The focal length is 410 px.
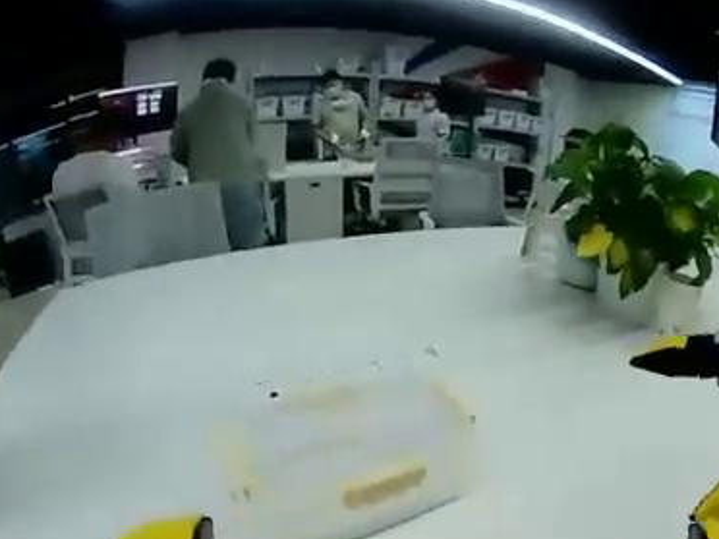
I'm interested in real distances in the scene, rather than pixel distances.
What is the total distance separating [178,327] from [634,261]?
0.72 meters

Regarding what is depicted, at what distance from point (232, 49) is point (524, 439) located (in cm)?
587.0

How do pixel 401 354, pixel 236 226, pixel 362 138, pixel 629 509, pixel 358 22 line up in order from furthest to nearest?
pixel 358 22, pixel 362 138, pixel 236 226, pixel 401 354, pixel 629 509

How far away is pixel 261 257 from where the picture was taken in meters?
0.95

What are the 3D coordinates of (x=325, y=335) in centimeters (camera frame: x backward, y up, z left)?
(-58.1, -9.2, 5.0)

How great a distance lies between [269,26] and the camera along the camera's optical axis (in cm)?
488.2

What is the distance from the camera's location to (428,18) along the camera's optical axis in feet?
16.57

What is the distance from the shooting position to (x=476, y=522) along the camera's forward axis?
0.27 meters

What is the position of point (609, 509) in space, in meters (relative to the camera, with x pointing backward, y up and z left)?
(-0.256, -0.204, -0.208)

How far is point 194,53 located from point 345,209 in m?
3.73

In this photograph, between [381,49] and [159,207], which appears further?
[381,49]

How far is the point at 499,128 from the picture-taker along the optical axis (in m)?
5.82

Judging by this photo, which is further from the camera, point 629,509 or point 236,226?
point 236,226

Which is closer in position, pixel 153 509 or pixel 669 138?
pixel 153 509

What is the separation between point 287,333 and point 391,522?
353 mm

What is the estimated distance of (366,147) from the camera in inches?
170.28

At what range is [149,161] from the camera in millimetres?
2935

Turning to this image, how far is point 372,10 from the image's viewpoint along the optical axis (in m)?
4.93

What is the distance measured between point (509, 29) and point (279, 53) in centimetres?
326.2

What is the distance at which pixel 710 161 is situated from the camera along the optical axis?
388.5 cm

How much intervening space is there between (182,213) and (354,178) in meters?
1.96

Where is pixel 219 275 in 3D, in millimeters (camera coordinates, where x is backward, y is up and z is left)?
(-846, -4, 304)

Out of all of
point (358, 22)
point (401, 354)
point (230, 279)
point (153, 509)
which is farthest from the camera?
point (358, 22)
